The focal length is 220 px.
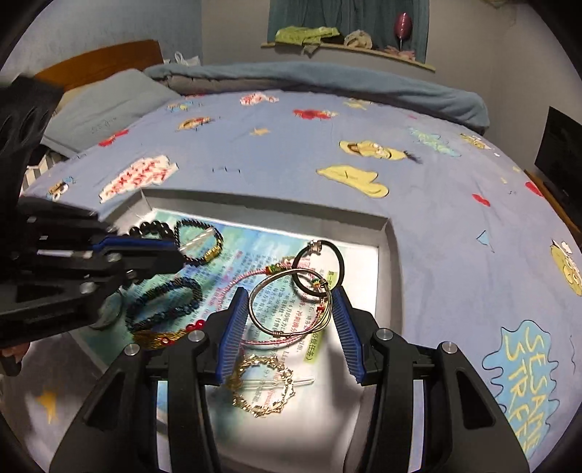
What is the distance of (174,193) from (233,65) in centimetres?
106.1

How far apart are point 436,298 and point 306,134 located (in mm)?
389

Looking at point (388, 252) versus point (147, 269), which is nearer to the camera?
point (147, 269)

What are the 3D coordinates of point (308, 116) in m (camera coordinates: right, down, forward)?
(0.054, -0.325, 0.535)

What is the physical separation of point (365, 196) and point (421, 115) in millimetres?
781

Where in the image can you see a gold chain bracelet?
[262, 386]

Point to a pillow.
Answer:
(106, 106)

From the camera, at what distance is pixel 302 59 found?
1.568 metres

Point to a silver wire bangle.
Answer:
[291,304]

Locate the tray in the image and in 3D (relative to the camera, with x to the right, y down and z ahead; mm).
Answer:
(386,233), at (80, -4, 171)

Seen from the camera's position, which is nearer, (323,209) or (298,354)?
(298,354)

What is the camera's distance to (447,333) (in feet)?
0.419

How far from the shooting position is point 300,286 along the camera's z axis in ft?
0.543

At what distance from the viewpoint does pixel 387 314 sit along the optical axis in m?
0.127

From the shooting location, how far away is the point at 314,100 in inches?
27.76

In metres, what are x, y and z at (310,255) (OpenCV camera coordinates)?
(0.019, 0.014, 0.190)

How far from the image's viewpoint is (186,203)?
9.14 inches

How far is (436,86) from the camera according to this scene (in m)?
0.673

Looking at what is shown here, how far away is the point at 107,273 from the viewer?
0.288 ft

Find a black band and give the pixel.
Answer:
(320, 267)

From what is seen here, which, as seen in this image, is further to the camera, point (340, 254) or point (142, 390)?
point (340, 254)

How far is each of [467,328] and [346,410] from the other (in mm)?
118
